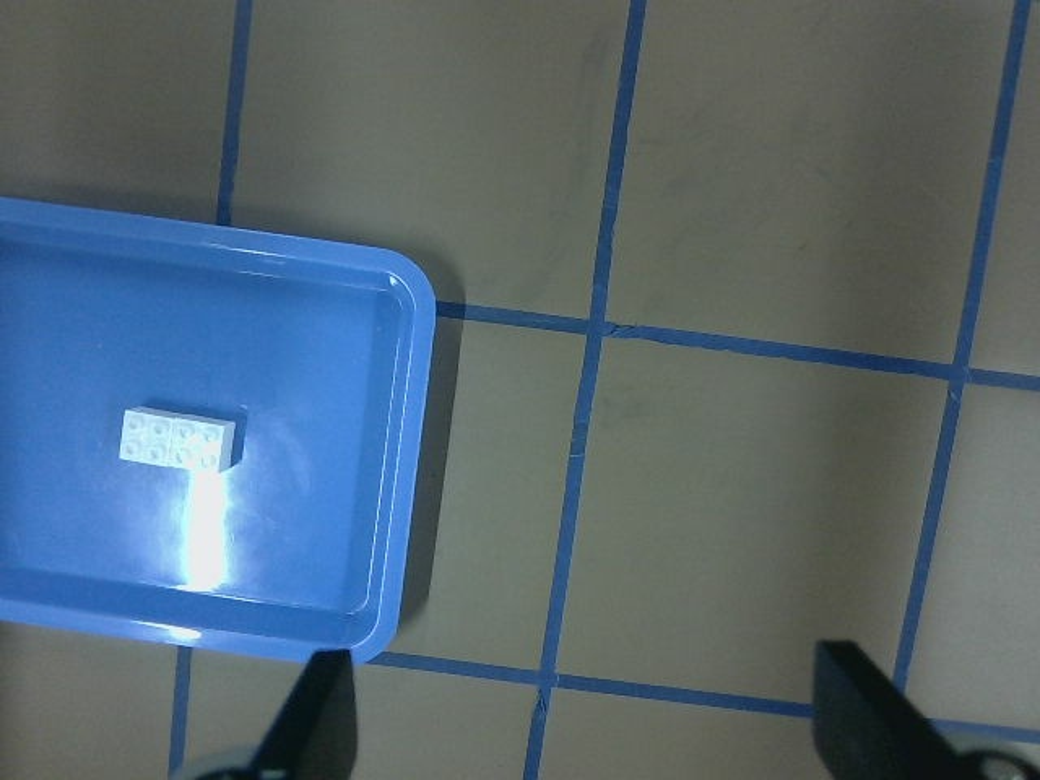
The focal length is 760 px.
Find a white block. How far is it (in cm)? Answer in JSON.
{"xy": [192, 442], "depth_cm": 47.8}
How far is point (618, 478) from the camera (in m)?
0.50
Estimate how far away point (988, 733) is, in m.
0.52
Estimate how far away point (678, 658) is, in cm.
51.1
